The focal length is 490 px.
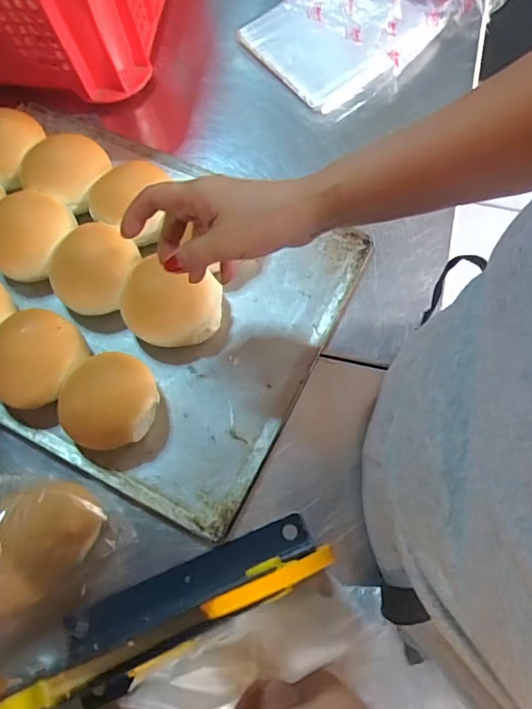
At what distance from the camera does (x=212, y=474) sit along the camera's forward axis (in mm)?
435

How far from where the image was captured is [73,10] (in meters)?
0.488

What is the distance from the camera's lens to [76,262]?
1.483 feet

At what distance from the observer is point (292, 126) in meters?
0.556

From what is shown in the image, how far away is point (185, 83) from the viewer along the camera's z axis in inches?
24.02

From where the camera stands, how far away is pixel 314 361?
0.465 m

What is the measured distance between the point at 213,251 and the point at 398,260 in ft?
0.753

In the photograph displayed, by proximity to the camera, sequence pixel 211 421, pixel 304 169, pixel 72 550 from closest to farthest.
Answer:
pixel 72 550 → pixel 211 421 → pixel 304 169

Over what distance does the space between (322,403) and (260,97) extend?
371mm

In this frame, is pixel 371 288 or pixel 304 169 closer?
pixel 371 288

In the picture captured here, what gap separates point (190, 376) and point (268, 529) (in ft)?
0.508

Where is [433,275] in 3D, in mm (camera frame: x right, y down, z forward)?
(165, -78, 487)

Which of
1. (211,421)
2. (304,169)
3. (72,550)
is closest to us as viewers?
(72,550)

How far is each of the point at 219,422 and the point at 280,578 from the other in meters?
0.188

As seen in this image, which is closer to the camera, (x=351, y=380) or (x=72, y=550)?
(x=72, y=550)

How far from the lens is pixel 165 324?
0.457 meters

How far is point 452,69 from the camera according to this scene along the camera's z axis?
1.866 feet

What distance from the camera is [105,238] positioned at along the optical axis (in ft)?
1.538

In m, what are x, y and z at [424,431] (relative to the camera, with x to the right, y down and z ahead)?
(0.077, 0.038, 0.242)

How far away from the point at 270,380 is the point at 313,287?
0.343ft

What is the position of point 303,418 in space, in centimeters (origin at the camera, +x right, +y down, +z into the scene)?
(3.4, 5.8, 45.0)

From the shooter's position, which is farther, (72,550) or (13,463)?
(13,463)

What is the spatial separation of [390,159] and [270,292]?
205 mm
